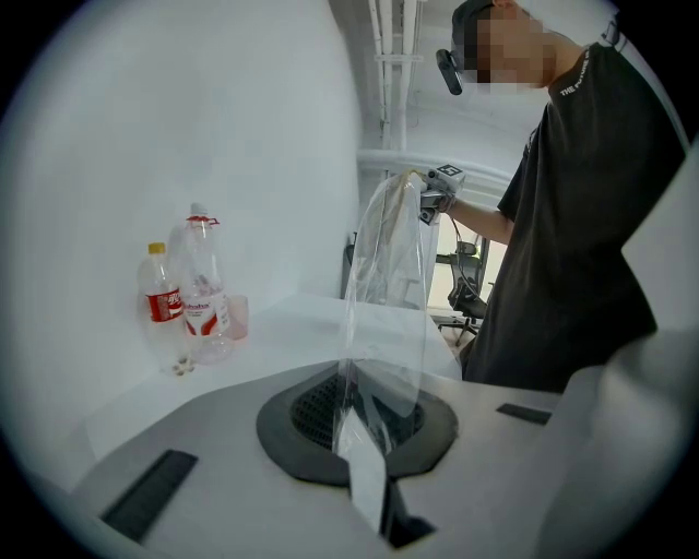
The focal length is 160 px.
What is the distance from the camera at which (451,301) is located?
6.298 ft

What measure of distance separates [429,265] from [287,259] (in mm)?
2068

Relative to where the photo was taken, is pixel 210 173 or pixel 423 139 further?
pixel 423 139

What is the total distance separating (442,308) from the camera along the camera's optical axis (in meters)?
2.448

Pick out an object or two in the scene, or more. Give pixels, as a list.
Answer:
- clear plastic bag [388, 296]

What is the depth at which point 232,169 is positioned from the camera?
11.92 inches

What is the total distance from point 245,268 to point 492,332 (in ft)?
1.906

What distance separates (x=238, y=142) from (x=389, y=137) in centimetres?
219.2

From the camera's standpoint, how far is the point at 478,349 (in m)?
0.245

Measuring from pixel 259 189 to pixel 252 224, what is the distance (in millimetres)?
107

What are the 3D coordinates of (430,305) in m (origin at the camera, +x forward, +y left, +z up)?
(2.472, -1.289, -0.409)

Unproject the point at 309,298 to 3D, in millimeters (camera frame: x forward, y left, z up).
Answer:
(695, 175, -82)

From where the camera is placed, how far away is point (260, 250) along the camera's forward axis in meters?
0.472

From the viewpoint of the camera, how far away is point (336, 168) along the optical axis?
1.046 meters

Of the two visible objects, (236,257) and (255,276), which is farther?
(255,276)

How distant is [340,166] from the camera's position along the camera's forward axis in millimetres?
1107

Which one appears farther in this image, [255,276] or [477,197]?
[477,197]

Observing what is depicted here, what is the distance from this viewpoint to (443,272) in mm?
2338
